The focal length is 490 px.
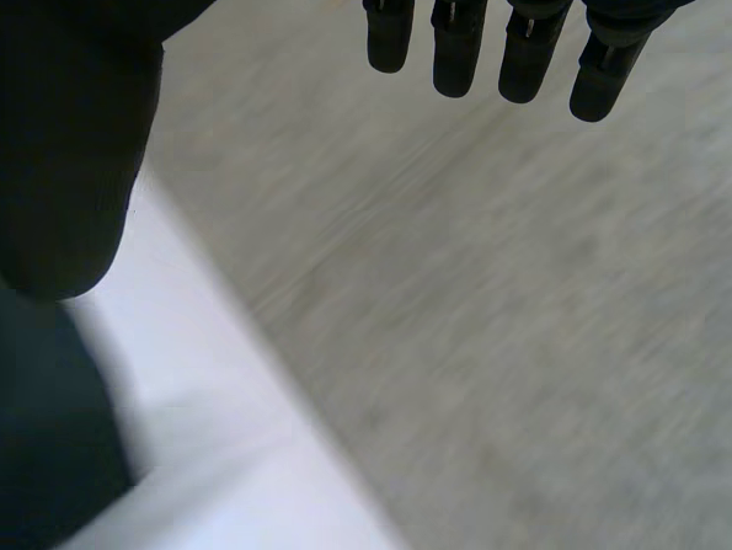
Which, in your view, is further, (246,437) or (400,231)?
(400,231)

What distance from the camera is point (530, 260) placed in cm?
56.8

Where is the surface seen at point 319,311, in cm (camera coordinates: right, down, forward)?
(-6.1, 4.8, 64.1)

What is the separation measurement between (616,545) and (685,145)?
0.45 meters

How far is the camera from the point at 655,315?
0.53 meters

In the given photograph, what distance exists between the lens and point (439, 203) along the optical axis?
0.60 meters

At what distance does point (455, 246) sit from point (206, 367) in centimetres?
32.0

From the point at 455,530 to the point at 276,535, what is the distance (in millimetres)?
250

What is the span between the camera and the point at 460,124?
59.5 cm

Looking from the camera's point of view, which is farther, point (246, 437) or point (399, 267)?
point (399, 267)

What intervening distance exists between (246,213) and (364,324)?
228 millimetres

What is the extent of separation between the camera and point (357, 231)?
2.065 feet

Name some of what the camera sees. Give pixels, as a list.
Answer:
- shorts [26, 442]

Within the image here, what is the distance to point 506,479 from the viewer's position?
22.44 inches

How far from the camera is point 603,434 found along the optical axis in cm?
54.1

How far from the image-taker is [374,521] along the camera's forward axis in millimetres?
588

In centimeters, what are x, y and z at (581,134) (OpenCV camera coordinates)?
(24.9, -16.2, 55.4)
